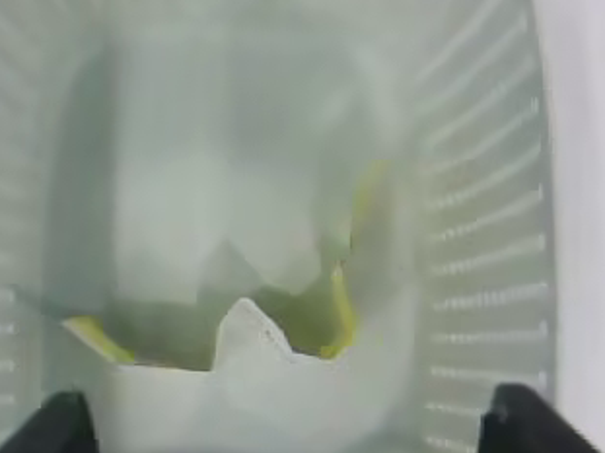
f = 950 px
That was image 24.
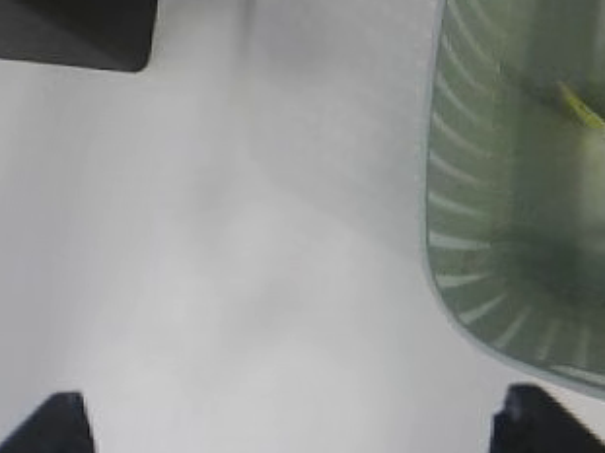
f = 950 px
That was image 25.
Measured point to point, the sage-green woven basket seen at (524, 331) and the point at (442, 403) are 0.07 m apart.
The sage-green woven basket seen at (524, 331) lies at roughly 0.28 m from the camera.
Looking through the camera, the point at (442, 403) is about 0.34 m away.
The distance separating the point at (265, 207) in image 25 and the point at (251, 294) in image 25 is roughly 0.03 m.
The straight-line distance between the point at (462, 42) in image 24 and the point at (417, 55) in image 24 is 0.03 m.
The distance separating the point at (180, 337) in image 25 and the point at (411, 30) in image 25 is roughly 0.15 m.
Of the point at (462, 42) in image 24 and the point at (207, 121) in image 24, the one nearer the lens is the point at (462, 42) in image 24.
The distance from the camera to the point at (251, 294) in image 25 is 0.36 m.
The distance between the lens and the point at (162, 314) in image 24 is 0.30 m.
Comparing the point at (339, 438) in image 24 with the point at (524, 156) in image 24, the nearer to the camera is the point at (524, 156) in image 24.
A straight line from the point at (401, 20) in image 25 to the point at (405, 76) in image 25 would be 0.02 m long.
